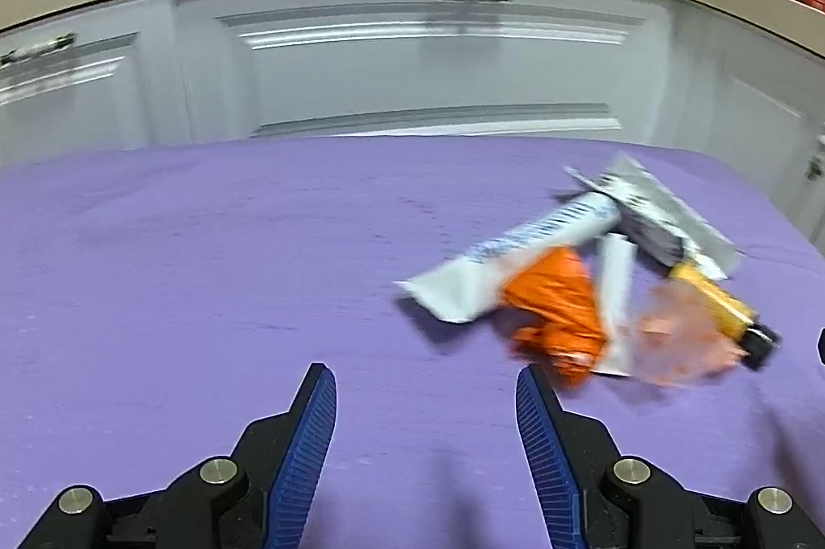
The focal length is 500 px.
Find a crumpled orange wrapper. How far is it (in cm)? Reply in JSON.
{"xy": [555, 307], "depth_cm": 20.6}
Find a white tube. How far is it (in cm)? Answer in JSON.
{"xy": [507, 251], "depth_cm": 24.2}
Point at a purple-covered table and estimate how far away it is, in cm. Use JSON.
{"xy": [105, 299], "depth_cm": 23.3}
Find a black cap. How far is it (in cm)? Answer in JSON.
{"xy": [760, 346], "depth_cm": 21.1}
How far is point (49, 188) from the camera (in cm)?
32.3
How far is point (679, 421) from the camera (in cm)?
19.4
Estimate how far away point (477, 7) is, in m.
0.654
